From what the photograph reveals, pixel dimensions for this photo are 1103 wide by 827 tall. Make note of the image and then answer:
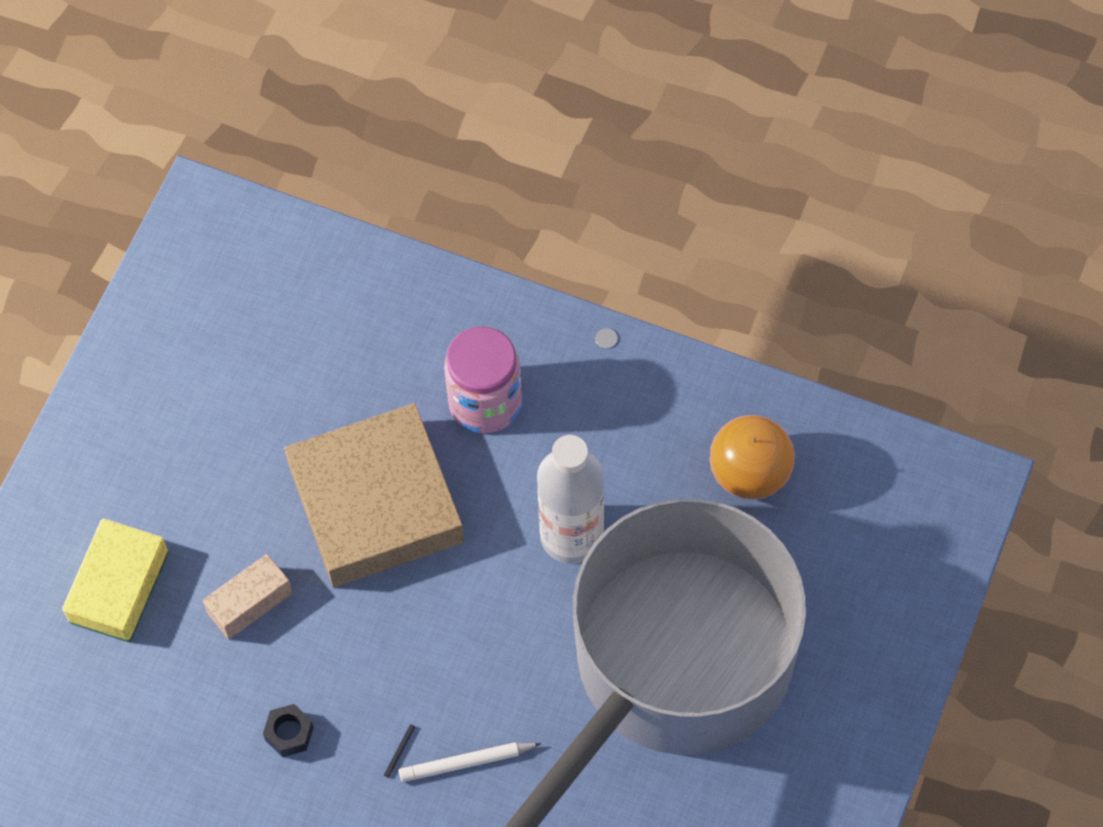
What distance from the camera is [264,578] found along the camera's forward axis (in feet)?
8.239

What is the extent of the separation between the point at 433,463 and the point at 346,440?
84 millimetres

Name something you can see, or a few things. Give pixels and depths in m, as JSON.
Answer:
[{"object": "box", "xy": [247, 596], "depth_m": 2.504}, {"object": "jar", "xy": [483, 379], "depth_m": 2.518}]

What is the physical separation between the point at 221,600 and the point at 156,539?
8.4 cm

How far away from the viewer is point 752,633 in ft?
8.243

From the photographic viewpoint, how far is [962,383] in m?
3.361

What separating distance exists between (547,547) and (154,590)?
0.358m

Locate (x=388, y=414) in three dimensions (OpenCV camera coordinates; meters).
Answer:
(-0.149, 0.001, 2.567)

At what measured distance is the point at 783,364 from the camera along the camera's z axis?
3376mm

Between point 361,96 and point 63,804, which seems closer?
point 63,804

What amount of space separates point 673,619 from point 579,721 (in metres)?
0.127

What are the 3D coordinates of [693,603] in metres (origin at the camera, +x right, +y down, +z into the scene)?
(0.128, 0.171, 2.526)

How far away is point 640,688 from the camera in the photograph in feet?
8.177

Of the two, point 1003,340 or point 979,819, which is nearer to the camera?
point 979,819

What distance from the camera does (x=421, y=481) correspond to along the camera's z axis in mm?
2539

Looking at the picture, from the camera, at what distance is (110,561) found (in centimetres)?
251.8

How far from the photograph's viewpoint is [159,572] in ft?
8.353

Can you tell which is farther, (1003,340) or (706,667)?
(1003,340)
